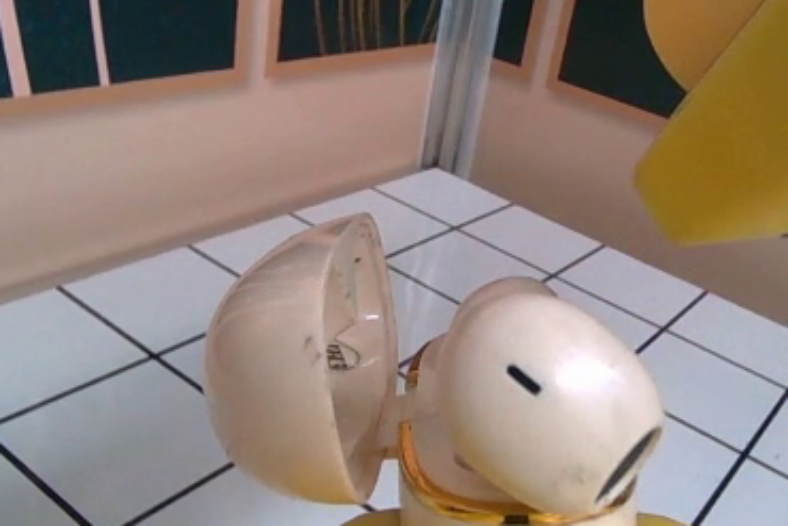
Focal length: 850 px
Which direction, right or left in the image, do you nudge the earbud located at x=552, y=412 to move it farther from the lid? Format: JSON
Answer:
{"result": "right"}
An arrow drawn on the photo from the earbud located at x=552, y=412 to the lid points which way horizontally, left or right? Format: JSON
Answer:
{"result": "left"}
